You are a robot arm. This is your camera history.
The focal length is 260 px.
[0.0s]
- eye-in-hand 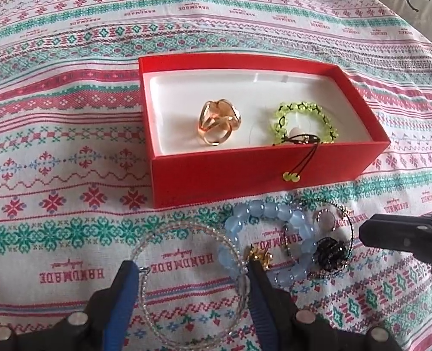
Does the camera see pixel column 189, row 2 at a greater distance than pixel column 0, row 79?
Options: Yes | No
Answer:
Yes
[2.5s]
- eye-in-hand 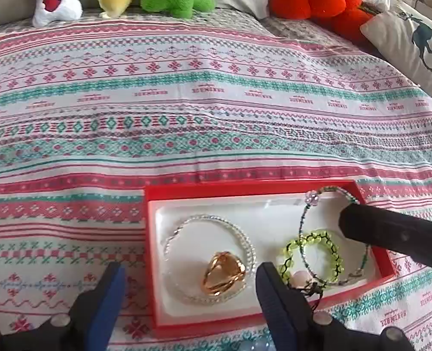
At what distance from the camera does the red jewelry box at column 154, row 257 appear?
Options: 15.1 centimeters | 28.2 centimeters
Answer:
15.1 centimeters
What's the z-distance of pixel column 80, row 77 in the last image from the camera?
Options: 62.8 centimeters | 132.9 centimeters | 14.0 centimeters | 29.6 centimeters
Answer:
29.6 centimeters
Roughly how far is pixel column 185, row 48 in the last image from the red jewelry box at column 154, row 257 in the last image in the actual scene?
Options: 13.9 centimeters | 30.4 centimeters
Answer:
30.4 centimeters
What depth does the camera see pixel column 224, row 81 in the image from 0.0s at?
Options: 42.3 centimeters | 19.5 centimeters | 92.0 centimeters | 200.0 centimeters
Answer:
19.5 centimeters
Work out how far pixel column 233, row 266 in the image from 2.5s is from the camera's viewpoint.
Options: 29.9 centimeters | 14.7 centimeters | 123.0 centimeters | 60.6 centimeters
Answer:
14.7 centimeters
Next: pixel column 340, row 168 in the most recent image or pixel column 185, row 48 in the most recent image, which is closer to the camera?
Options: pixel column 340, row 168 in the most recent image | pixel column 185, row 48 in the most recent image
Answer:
pixel column 340, row 168 in the most recent image
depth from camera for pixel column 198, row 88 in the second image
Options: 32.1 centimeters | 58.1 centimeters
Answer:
32.1 centimeters
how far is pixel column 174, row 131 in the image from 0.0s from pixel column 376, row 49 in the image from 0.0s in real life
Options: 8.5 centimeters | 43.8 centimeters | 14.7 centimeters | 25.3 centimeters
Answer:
43.8 centimeters
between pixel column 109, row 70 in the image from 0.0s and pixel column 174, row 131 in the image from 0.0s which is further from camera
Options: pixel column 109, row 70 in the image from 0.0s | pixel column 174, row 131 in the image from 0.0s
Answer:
pixel column 109, row 70 in the image from 0.0s
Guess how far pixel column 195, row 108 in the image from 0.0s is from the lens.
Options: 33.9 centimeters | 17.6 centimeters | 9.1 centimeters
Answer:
17.6 centimeters
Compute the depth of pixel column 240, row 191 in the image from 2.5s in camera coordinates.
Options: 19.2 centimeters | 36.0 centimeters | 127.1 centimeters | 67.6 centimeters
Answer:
19.2 centimeters
